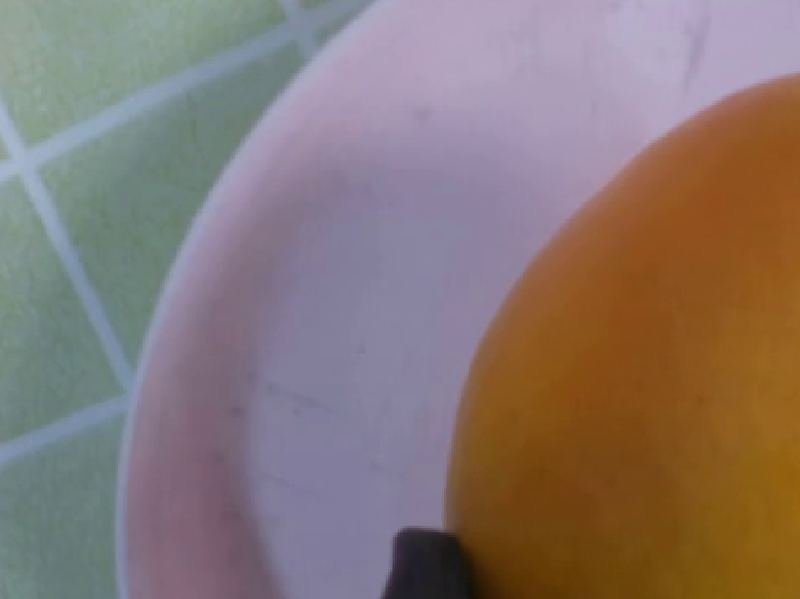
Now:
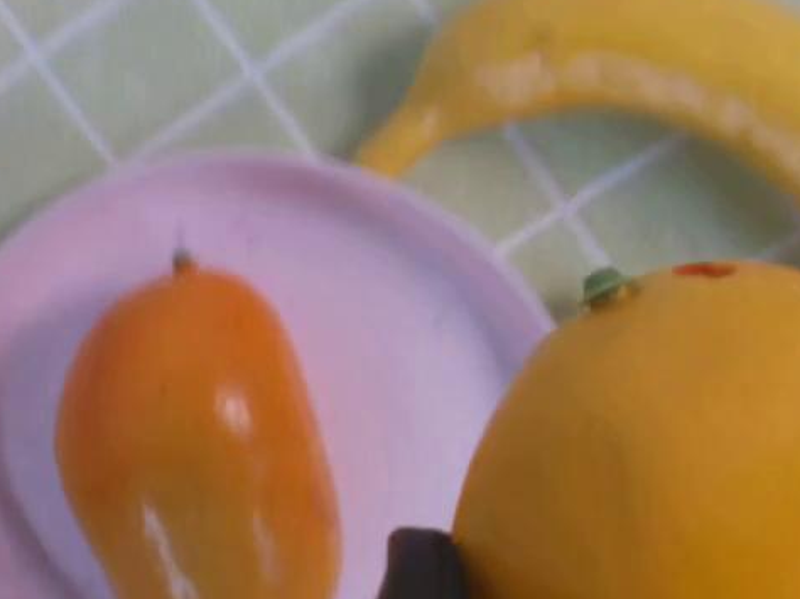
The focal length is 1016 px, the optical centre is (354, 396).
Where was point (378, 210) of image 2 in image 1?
out of view
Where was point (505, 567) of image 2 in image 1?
moved
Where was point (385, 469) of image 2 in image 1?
out of view
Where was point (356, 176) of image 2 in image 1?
out of view
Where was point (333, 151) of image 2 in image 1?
out of view
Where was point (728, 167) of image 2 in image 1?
out of view
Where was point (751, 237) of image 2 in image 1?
out of view
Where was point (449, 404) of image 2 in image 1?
out of view
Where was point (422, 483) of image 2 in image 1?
out of view
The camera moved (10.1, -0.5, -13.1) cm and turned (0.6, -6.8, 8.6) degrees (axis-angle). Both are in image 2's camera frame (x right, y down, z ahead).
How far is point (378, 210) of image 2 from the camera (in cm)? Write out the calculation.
Match in image 1: out of view, so can't triangulate
Estimated depth: about 26.0 cm
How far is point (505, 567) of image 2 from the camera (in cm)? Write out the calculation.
Match in image 1: it moved, so can't triangulate
Estimated depth: about 10.0 cm
